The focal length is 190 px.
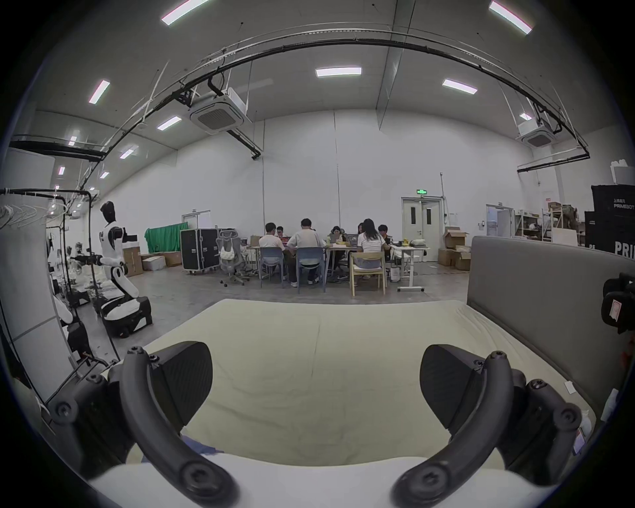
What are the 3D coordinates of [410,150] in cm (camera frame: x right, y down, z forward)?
(319.2, -356.3, 530.1)

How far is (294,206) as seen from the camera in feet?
19.890

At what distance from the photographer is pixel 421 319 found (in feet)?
3.334

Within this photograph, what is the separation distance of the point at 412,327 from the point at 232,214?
22.517 ft

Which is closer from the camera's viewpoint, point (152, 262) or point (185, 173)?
point (152, 262)

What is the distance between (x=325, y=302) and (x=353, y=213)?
3.831 m

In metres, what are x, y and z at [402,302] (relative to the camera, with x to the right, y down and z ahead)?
(1.252, 0.705, 2.560)

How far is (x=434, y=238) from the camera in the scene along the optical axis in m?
5.686

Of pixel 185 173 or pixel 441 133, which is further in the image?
pixel 185 173

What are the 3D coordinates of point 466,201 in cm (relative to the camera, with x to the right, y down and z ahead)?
(536.6, -193.9, 522.3)

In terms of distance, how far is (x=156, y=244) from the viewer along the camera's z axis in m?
6.724

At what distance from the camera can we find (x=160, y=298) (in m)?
2.679

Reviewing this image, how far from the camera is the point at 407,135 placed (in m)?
5.225

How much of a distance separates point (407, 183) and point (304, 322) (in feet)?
19.747

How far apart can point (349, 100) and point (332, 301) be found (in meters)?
6.318

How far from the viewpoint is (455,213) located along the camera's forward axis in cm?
534.8

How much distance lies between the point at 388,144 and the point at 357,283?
491.0 centimetres

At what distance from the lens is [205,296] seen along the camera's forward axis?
2.977m

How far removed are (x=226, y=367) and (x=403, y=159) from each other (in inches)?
269.04

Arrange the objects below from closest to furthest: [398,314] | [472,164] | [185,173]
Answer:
[398,314]
[472,164]
[185,173]

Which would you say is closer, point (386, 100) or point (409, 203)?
point (386, 100)

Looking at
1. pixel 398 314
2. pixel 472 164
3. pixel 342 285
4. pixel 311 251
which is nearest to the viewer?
pixel 398 314

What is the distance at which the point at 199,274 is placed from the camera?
15.522ft
